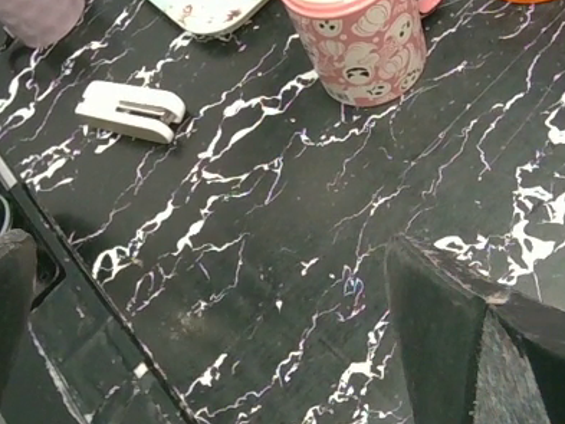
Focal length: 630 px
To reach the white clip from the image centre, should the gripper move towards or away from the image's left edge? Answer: Towards
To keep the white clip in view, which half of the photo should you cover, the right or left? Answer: Right
